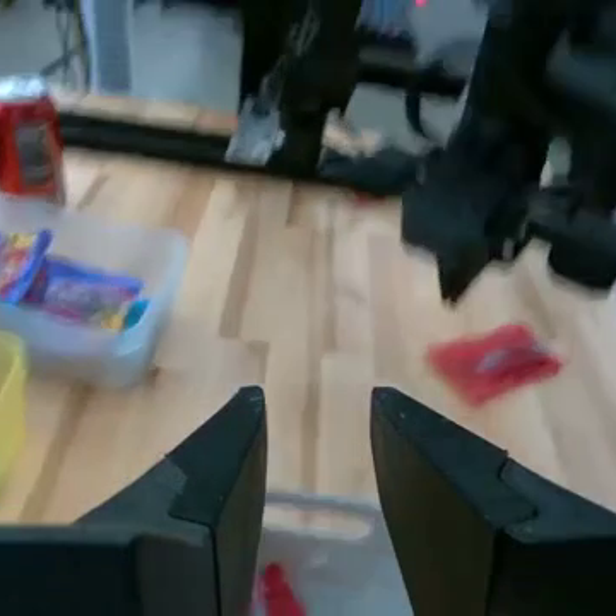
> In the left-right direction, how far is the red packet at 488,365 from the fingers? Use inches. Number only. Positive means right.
6.8
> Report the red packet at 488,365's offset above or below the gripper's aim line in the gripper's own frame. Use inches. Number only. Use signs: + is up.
-5.7
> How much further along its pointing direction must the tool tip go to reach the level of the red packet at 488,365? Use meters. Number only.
0.325
